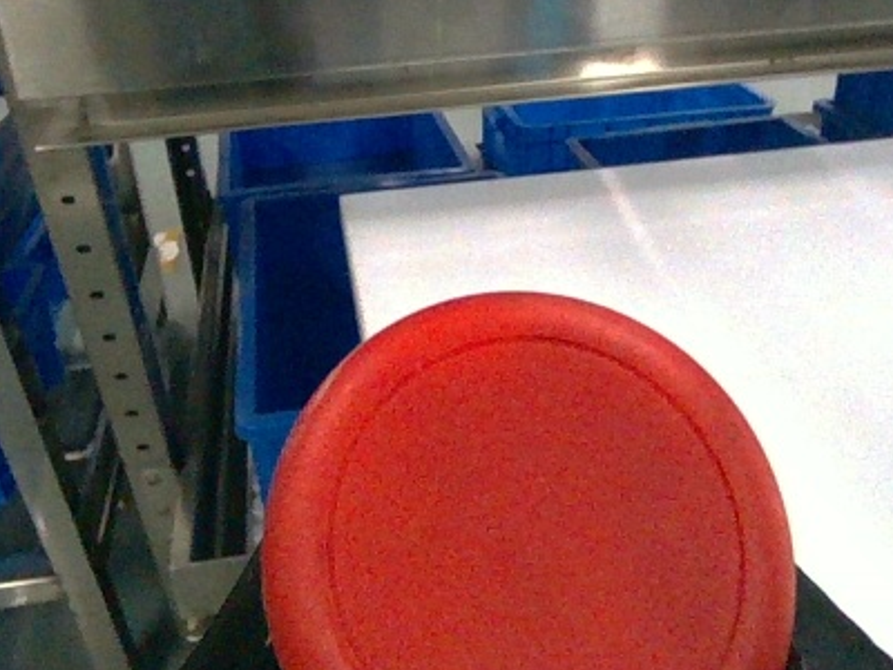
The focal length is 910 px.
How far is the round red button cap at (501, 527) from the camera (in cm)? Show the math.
Physical size ≈ 3.9 cm
Endpoints: (266, 527), (786, 527)
Apparent size = 786 − 266 = 520 px
Distance = focal length × physical size ÷ apparent size = 910 × 3.9 ÷ 520 = 6.8 cm
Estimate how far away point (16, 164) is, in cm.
84.0
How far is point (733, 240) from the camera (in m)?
0.58
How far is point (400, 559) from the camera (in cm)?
6.6
